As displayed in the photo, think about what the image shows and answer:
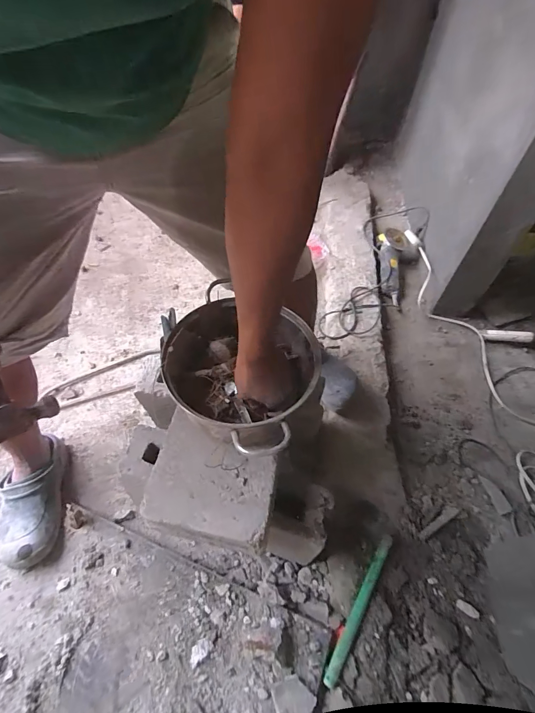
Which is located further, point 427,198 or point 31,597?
point 427,198

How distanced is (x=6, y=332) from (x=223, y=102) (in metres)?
0.412

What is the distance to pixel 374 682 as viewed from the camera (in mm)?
612

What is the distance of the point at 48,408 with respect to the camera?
0.491m

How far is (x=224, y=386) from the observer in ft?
1.921

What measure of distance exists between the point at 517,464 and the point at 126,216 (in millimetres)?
1526

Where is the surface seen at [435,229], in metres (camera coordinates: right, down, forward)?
(0.577, -0.437, 1.236)

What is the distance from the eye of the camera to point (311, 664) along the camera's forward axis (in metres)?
0.609

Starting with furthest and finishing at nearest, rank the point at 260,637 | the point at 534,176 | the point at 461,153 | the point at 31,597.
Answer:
the point at 461,153 > the point at 534,176 > the point at 31,597 > the point at 260,637

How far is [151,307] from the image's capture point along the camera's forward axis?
3.789ft

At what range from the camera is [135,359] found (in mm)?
1027

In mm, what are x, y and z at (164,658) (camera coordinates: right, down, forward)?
(-176, 516, 614)

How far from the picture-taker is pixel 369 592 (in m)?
0.673

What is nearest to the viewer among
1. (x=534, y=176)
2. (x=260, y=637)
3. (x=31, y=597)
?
(x=260, y=637)

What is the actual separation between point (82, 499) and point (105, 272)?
0.746 m

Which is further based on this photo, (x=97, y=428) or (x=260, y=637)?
(x=97, y=428)

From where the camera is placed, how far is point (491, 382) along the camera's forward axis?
105.7 centimetres

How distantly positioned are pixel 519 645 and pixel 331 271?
3.359 ft

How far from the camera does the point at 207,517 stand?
0.522 meters

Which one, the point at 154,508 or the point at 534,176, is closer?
the point at 154,508

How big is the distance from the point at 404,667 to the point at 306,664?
0.189 meters

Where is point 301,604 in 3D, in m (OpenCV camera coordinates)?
(0.065, 0.468, 0.678)

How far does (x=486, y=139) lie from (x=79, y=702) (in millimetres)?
1500
